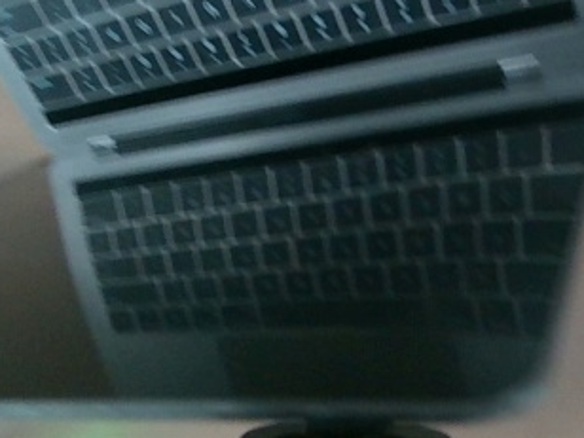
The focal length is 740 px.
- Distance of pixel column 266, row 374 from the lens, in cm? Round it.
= 14
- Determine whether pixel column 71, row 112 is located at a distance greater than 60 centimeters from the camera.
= nope
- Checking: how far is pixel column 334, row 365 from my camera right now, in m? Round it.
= 0.14
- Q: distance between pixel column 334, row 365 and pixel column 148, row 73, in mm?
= 247
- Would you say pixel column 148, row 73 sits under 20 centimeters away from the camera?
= nope
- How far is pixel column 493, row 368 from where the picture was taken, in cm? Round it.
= 12
